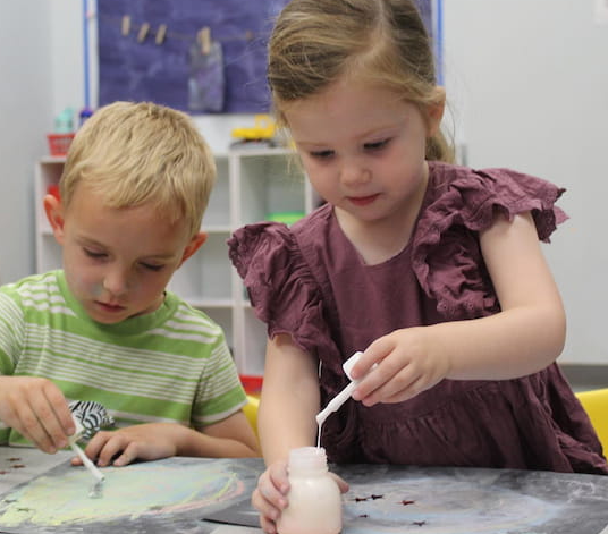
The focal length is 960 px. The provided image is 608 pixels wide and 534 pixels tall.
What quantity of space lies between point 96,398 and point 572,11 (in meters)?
2.62

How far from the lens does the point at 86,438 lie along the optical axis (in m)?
1.20

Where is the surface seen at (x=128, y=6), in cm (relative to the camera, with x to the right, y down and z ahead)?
(-76, -113, 414)

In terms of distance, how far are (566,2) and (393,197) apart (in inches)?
105

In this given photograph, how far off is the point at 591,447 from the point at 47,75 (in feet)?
11.9

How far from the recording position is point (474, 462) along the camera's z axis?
1.06 metres

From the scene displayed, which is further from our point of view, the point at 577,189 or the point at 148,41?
the point at 148,41

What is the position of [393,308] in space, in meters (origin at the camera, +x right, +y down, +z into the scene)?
(0.10, 0.05, 1.05)

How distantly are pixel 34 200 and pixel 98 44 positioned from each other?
74cm

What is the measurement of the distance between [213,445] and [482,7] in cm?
261

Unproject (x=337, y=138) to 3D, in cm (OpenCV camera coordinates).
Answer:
(3, -12, 90)

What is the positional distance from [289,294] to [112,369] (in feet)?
1.12

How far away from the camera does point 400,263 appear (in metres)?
1.04

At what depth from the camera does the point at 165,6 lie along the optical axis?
13.5 feet

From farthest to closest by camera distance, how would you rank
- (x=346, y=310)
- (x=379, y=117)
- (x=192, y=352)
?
(x=192, y=352) > (x=346, y=310) > (x=379, y=117)

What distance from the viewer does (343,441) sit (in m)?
1.06

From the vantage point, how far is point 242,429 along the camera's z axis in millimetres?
1294

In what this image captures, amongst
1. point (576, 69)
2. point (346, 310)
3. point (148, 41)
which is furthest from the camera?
point (148, 41)

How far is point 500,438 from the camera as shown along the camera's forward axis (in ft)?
3.42

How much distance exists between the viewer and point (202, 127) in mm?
4118

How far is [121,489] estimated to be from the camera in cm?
91

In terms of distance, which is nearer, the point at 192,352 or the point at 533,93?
the point at 192,352

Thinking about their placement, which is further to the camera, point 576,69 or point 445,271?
point 576,69
